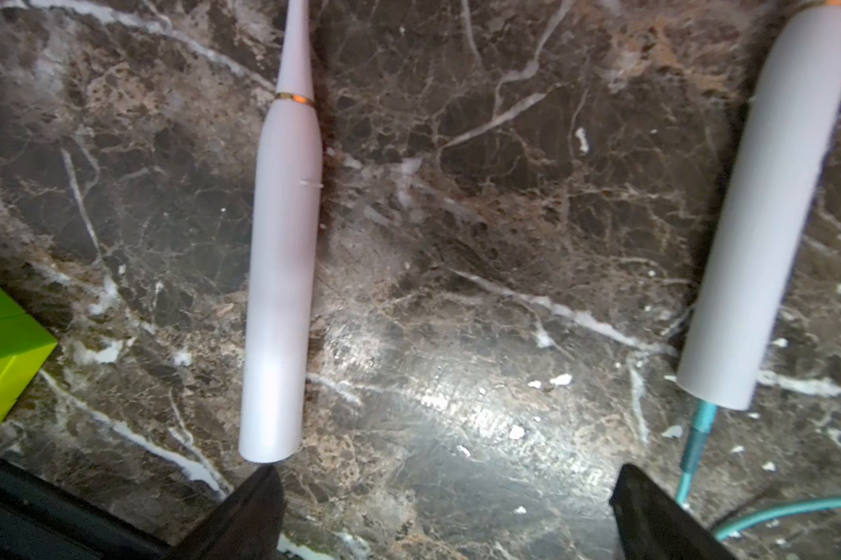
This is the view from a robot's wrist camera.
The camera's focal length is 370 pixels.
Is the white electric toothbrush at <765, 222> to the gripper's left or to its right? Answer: Right.
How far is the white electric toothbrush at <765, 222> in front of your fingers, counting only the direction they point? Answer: 6.2 cm.
